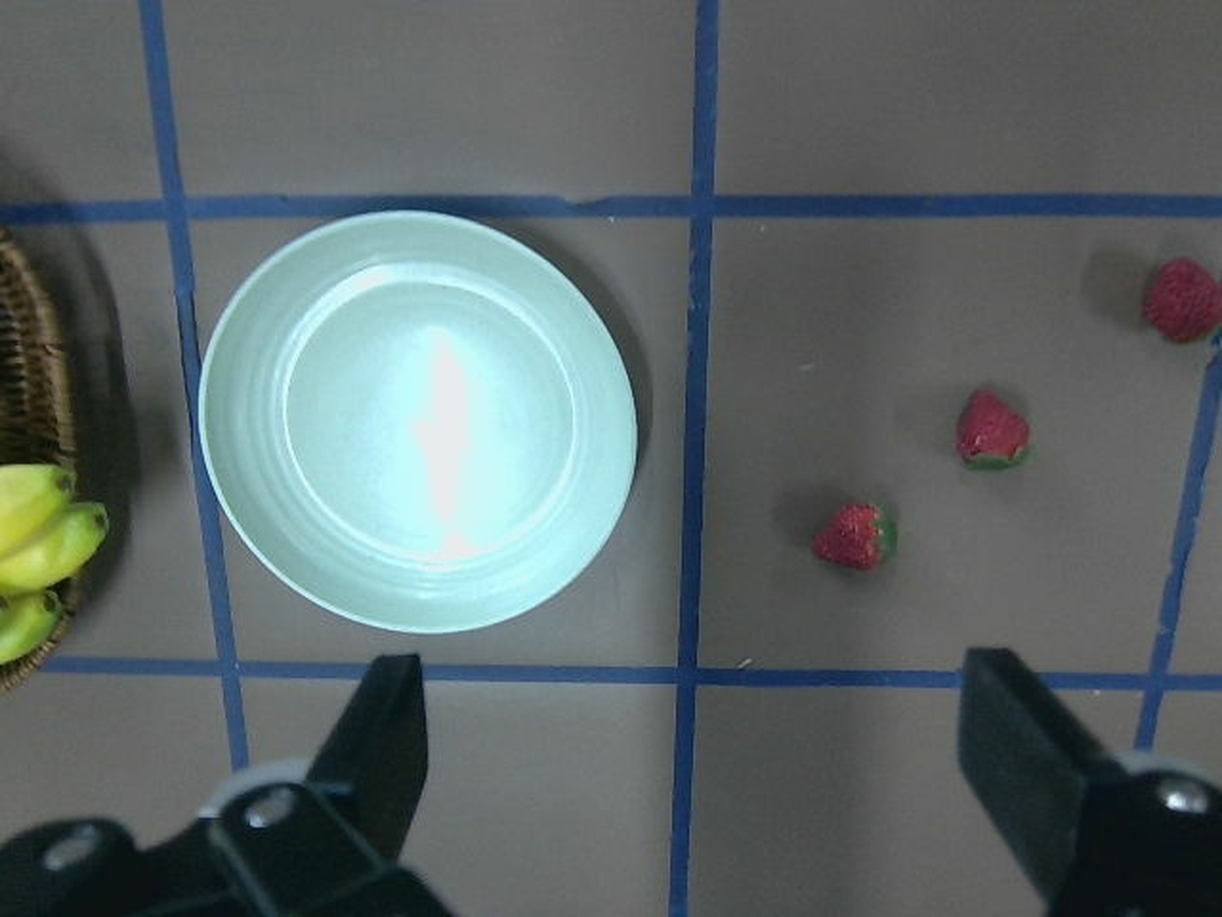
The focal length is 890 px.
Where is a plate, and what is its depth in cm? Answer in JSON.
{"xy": [417, 419], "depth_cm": 42.5}
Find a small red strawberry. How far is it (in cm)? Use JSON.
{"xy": [860, 539], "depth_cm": 41.2}
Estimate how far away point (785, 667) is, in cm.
46.2
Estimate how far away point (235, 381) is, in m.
0.409
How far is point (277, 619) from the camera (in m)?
0.460
